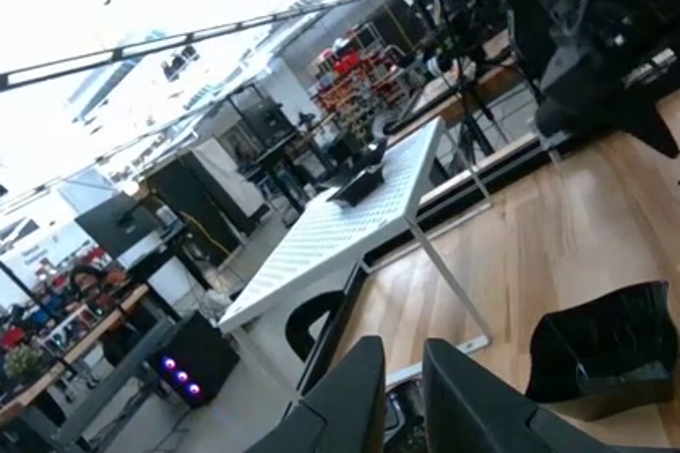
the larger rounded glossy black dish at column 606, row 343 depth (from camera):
34.6 centimeters.
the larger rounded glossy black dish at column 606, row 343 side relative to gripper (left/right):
Right.
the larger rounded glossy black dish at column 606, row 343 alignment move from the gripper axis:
15.0 centimeters to the right and 10.5 centimeters down.
